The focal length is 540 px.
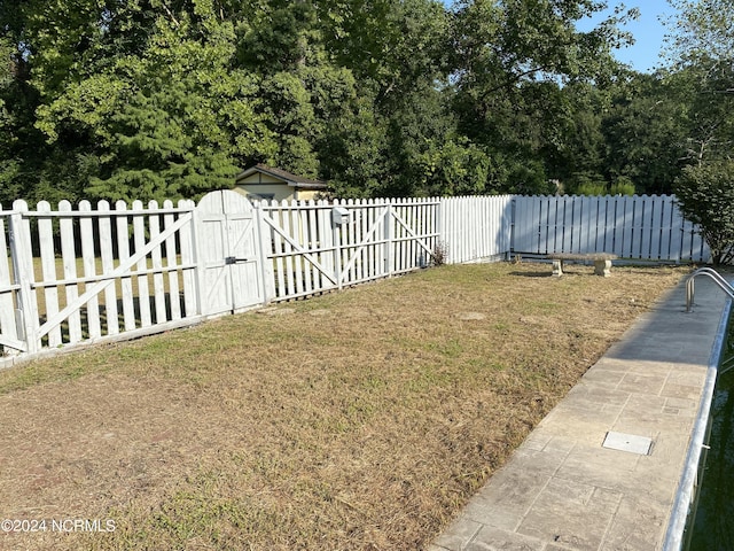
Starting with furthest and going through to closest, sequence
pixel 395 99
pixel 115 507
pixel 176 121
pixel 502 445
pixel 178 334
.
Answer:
pixel 395 99 → pixel 176 121 → pixel 178 334 → pixel 502 445 → pixel 115 507

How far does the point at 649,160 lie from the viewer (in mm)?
35688

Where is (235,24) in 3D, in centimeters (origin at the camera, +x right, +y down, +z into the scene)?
(-652, -1244, 2703)

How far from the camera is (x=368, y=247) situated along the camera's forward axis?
11.0 metres

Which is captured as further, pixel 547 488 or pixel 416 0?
pixel 416 0

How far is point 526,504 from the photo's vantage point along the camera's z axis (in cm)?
307

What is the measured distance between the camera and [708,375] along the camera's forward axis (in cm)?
511

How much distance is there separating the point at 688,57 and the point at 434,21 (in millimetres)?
9992

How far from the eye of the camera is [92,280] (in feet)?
21.4

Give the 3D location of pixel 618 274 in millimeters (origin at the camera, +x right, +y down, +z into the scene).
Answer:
(5475, -12, 11844)

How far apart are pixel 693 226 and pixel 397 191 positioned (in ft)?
34.7

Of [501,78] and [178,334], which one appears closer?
[178,334]

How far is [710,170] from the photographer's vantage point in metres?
12.1

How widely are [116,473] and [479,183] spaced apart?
59.0ft

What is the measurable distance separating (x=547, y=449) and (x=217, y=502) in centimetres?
218

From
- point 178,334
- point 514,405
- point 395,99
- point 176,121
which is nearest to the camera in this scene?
point 514,405

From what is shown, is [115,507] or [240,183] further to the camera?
[240,183]

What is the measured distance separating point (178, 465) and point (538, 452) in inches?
95.1

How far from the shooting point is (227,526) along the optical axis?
2914 mm

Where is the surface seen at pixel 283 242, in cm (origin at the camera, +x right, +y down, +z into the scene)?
(-143, -56, 935)

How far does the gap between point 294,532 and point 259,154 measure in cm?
2201

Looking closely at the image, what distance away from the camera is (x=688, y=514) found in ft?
11.1

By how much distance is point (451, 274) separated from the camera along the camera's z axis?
12.0m
